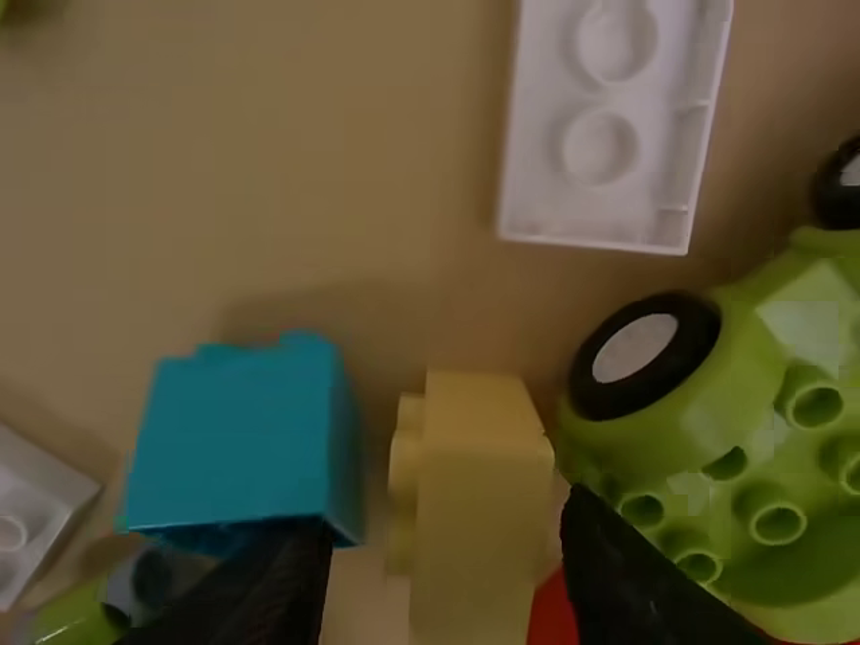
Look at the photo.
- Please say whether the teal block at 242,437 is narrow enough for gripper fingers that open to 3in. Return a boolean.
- true
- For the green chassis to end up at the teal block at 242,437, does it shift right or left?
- left
